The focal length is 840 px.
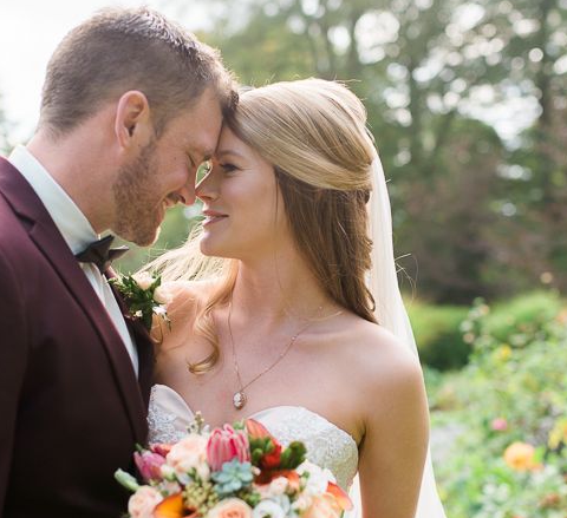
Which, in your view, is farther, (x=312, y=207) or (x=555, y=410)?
(x=555, y=410)

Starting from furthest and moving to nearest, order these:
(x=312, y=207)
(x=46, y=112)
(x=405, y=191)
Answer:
1. (x=405, y=191)
2. (x=312, y=207)
3. (x=46, y=112)

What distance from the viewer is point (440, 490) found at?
22.0 feet

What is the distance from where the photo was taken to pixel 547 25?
79.0 feet

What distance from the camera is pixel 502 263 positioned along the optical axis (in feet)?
61.6

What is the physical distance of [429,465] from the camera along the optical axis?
3424mm

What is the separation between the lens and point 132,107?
239cm

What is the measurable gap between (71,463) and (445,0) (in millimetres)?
23479

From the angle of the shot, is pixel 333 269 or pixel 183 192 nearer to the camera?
pixel 183 192

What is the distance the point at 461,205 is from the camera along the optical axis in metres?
20.0

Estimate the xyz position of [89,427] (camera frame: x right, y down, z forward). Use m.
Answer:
(-0.49, 0.42, 2.11)

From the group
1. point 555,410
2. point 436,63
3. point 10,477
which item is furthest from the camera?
point 436,63

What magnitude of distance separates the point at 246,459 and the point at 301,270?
130 centimetres

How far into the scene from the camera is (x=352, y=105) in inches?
123

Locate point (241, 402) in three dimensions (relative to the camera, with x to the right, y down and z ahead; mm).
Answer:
(-141, 485, 2816)

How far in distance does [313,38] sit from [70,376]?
21.5 m

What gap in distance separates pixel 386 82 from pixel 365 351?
21.9 metres

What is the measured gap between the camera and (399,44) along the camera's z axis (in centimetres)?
2382

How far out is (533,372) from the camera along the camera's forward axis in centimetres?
820

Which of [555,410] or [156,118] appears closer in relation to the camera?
[156,118]

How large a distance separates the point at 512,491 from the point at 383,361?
3751 mm

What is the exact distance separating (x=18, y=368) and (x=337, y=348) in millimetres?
1313

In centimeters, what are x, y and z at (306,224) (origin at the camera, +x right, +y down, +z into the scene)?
(8, -13, 307)
